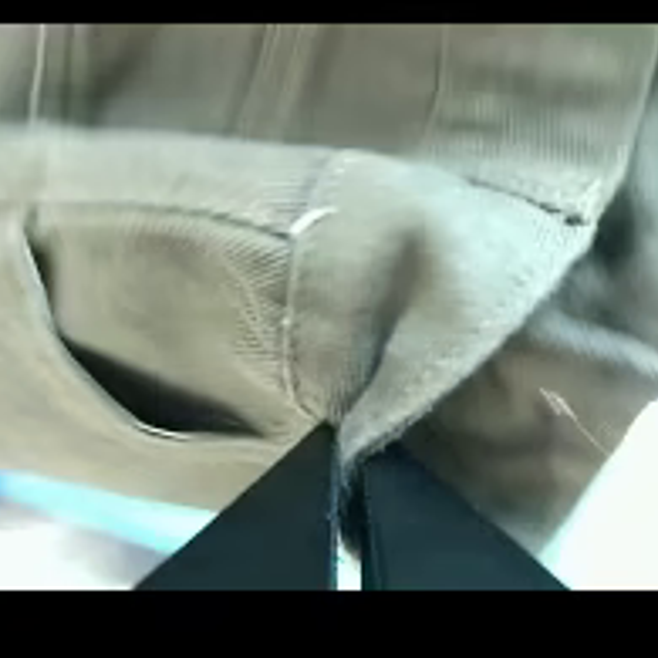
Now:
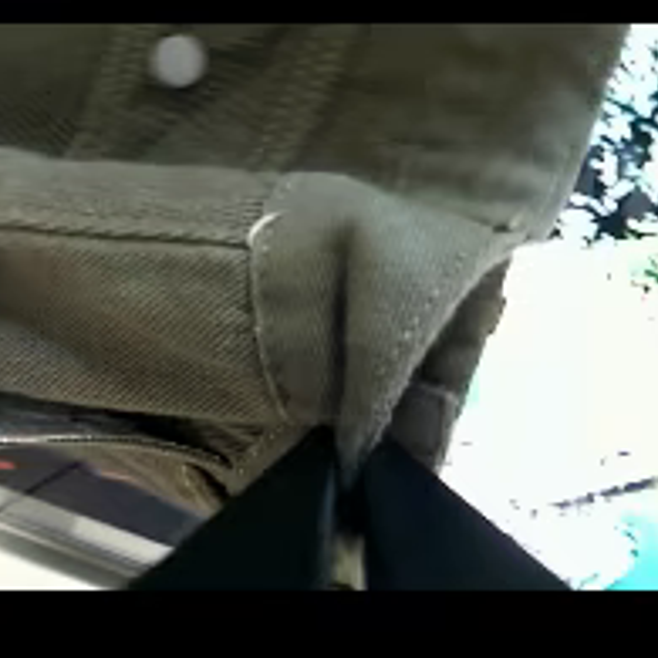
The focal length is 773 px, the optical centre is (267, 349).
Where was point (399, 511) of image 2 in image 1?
on the gripper
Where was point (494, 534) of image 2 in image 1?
on the gripper
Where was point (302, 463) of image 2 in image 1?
on the gripper
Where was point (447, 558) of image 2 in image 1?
on the gripper
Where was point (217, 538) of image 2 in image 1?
on the gripper
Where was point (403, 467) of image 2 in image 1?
on the gripper
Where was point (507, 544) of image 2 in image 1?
on the gripper
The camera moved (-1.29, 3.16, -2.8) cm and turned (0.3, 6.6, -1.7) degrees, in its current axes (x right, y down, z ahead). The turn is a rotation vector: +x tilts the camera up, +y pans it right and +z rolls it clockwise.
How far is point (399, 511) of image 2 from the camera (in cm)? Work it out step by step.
In image 1: it moves with the camera, so can't triangulate
Depth ≈ 12.2 cm
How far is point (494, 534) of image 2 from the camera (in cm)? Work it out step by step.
In image 1: it moves with the camera, so can't triangulate
Depth ≈ 11.2 cm
